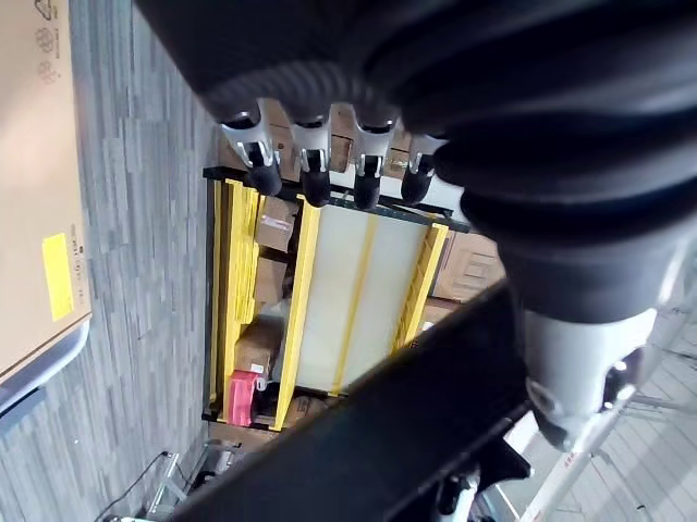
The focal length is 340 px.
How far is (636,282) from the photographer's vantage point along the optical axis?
65 millimetres

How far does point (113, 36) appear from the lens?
932 millimetres

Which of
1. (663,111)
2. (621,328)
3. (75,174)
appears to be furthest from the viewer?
(75,174)

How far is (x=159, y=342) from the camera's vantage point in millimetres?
1519

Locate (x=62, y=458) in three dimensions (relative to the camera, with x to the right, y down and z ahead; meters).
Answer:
(-0.940, 0.571, 1.086)

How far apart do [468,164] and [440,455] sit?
9.3 centimetres

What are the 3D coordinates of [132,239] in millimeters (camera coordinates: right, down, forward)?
(-784, -144, 1199)

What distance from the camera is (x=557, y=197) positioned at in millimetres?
60

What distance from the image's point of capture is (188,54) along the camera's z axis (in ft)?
0.249

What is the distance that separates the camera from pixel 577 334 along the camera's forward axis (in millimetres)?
78

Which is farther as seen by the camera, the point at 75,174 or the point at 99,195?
the point at 99,195

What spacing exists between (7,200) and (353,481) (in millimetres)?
414

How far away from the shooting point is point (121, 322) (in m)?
1.239

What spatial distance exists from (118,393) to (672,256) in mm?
1634

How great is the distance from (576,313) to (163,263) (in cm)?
160.1

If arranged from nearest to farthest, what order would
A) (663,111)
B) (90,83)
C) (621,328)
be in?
1. (663,111)
2. (621,328)
3. (90,83)

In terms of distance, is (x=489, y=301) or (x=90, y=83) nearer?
(x=489, y=301)

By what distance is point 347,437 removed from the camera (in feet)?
0.372

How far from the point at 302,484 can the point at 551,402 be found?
0.081 meters

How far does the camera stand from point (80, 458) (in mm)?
1168

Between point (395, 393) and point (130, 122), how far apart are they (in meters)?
1.306

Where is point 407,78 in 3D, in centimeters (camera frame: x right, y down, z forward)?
(1.0, -3.8, 6.5)

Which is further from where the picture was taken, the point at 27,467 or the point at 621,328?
the point at 27,467
